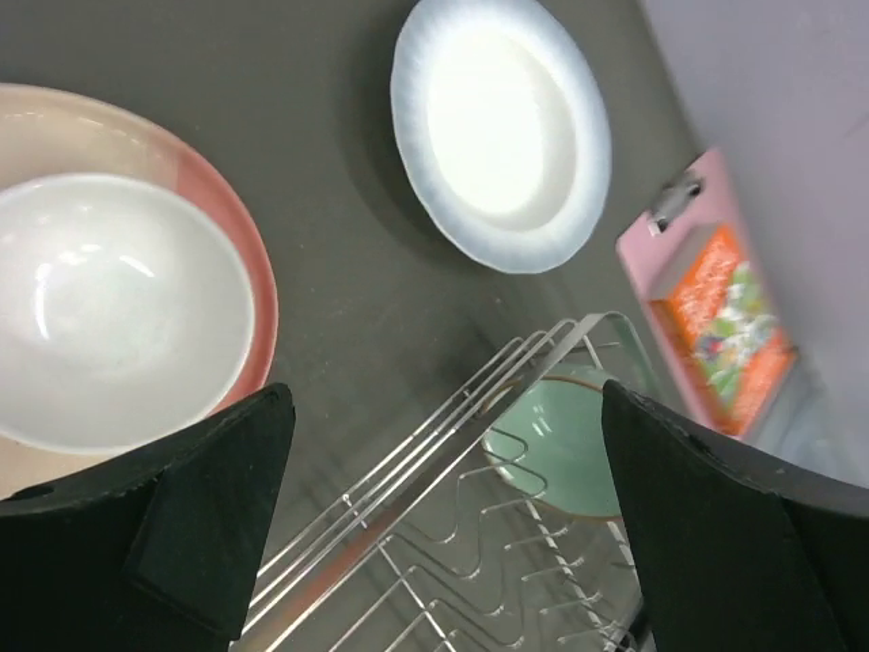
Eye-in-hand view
Along the direction of approach, how far does the white plate at (498, 114) lie ahead of the tips in millimeters?
About 300 mm.
Is the gripper pointing at the white plate at (498, 114) tightly enough, meaning within 37 mm? Write 1 for yes and 0 for no.
0
How much more forward travel do the fingers need to be level with the mint-green bowl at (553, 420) in millimeters?
About 88 mm.
The mint-green bowl on the left side of the tool? Write 1 for yes and 0 for no.
0
